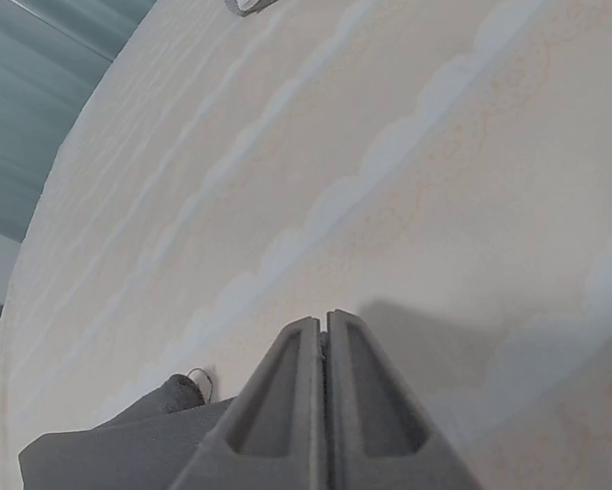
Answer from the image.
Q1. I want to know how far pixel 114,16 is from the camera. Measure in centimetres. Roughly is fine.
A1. The camera is 119 centimetres from pixel 114,16.

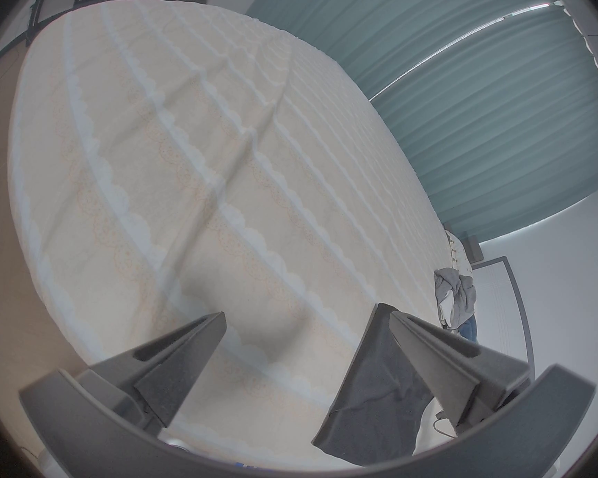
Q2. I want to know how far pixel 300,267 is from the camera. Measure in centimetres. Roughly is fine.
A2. The camera is 18 centimetres from pixel 300,267.

